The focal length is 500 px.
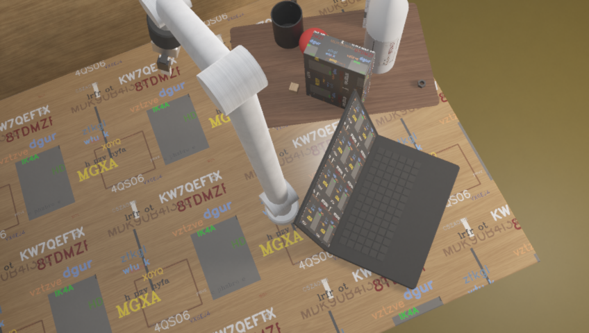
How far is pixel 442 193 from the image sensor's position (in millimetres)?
1214

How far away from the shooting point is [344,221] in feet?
3.955

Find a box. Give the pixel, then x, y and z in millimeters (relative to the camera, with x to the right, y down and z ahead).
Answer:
(336,69), at (95, -219, 1134)

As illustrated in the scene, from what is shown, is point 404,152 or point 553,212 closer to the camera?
point 404,152

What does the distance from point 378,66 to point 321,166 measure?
1.280 ft

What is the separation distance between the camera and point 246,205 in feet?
4.082

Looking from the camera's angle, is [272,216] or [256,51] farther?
[256,51]

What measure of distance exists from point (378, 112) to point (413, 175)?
0.193 metres

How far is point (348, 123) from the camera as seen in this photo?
1.111m

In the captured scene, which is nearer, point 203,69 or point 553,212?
point 203,69

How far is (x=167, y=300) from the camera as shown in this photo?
1.182 meters

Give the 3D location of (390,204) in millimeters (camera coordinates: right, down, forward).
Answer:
(233, 92, 1212)

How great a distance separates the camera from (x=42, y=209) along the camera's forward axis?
127.0cm

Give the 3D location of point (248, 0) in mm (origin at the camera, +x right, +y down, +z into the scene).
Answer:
(-168, -605, 1821)

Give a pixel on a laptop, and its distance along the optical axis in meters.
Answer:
(376,199), 1.218 meters

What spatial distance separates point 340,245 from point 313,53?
45.3cm

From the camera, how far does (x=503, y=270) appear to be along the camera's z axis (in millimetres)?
1162

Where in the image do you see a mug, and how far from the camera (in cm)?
(287, 18), 137.5 cm

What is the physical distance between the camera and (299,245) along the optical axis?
47.45 inches

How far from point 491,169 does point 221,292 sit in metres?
1.353
